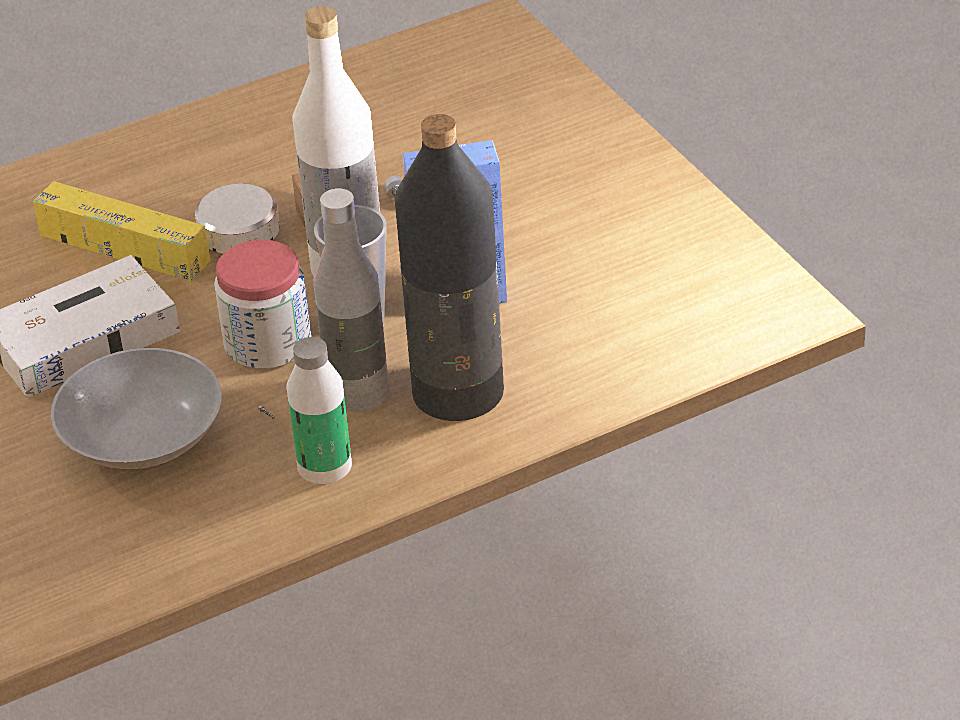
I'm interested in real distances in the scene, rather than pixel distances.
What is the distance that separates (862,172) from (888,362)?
47.0cm

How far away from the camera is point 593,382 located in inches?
90.73

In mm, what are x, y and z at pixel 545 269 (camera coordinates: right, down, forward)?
(66, -92, 2439)

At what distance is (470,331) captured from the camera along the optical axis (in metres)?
2.21

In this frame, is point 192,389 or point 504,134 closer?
point 192,389

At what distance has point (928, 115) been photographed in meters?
4.02

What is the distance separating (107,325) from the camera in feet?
7.70

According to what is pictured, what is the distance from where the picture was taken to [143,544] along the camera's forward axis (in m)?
2.17

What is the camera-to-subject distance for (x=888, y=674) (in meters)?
3.10

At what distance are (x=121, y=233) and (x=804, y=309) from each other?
0.69 m

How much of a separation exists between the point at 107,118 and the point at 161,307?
183.6cm

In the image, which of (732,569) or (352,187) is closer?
(352,187)

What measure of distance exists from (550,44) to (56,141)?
1.56m

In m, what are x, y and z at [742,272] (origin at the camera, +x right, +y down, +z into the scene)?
(0.264, -0.088, 2.419)

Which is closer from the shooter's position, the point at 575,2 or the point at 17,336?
the point at 17,336

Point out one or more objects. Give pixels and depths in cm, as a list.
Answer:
- jar (261,303): 228.7 cm
- bowl (136,407): 230.3 cm

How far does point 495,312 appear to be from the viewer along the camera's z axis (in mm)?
2221

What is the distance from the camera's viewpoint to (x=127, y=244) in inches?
96.97
